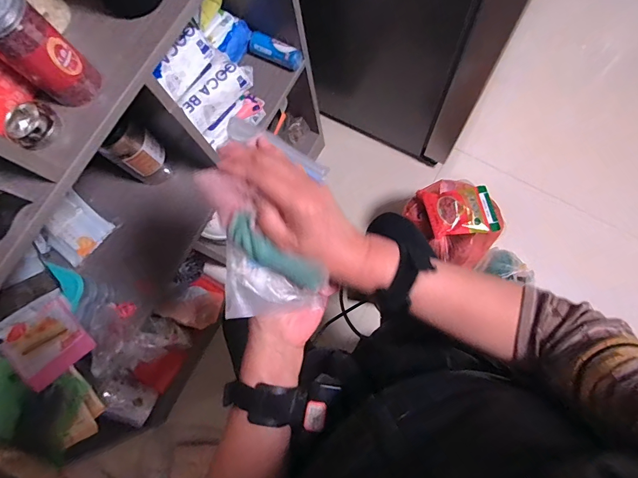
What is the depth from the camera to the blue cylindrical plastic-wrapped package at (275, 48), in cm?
81.9
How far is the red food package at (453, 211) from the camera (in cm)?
94.9
